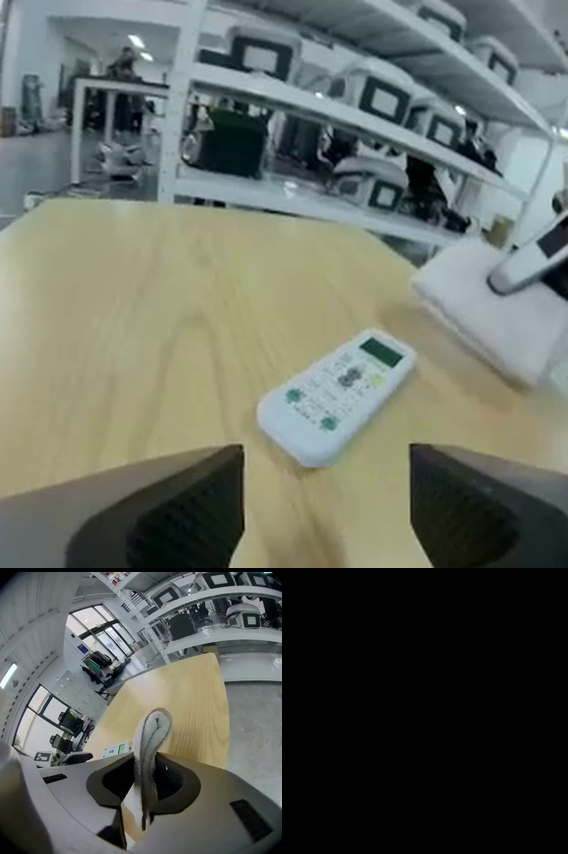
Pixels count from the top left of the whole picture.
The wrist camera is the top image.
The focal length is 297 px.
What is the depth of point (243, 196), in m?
1.006
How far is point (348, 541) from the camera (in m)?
0.115
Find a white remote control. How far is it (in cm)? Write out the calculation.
Pixel: (334, 395)
Opposite edges: (310, 366), (370, 420)
Size in the image = sqrt((370 - 310)**2 + (420 - 366)**2) = 81 px
Physical size ~ 4.9 cm
Depth = focal length * physical size / size in the image = 297 * 4.9 / 81 = 18.0 cm
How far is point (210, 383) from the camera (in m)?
0.177
